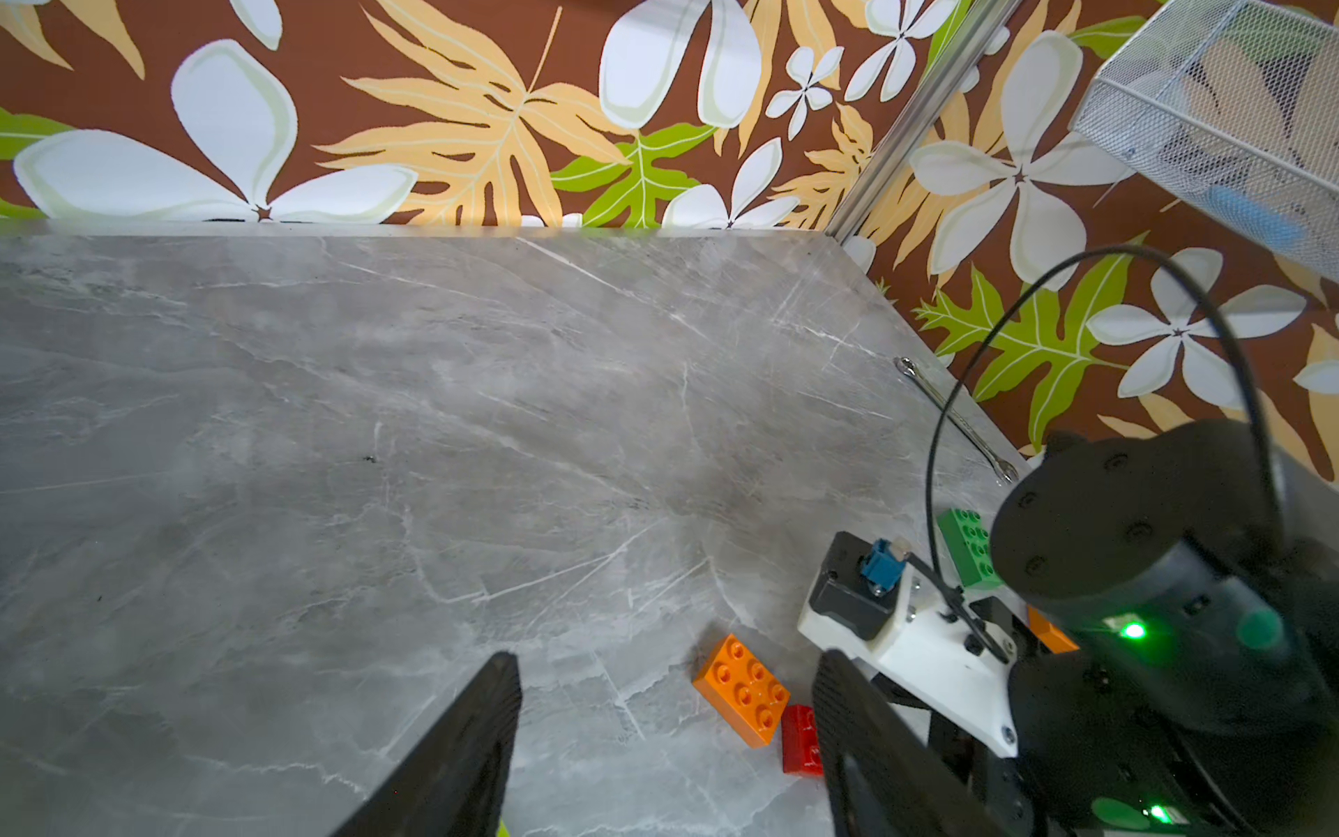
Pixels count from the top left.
If something struck the green brick at x=959, y=524 on its left as seen in the photo, would the green brick at x=959, y=524 move toward the edge or the middle of the frame? the edge
If the camera were pointing due south, would the green brick at x=959, y=524 be west or east of the small orange block at x=736, y=684? west
Sorting items by how far they are from the camera, farthest first, does the green brick at x=959, y=524 come after the small orange block at x=736, y=684? no
